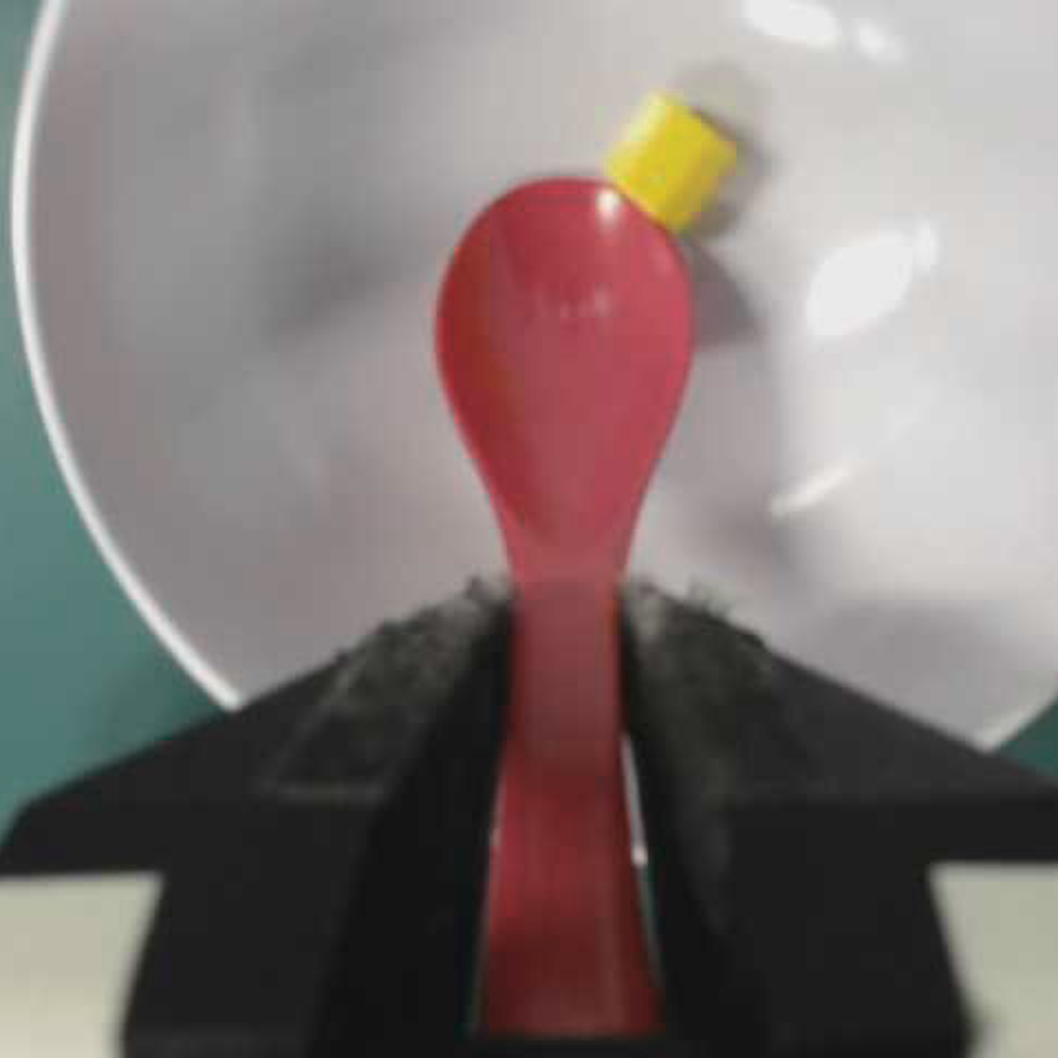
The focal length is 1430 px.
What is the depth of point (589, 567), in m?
0.168
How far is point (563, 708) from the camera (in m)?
0.157
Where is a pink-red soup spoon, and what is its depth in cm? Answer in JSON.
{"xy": [556, 417], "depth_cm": 17.7}
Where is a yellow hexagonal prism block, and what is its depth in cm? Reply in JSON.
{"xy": [673, 155], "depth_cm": 20.9}
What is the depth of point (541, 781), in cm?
15.4
